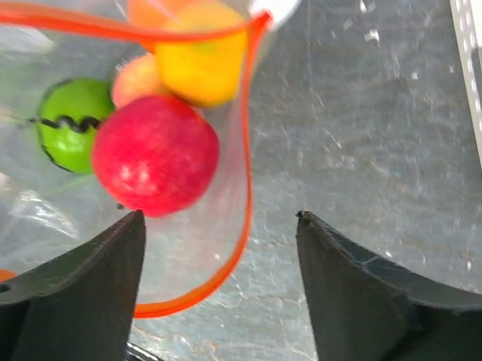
**the red apple seen at <157, 150> broader than 20 centimeters
(yes/no)**
no

**I want to know how far the red apple seen at <157, 150> is from the camera. I need it in cm. Number only.**
20.7

**How far away from the viewer does the yellow lemon sit? I need it in cm. Number only.**
22.1

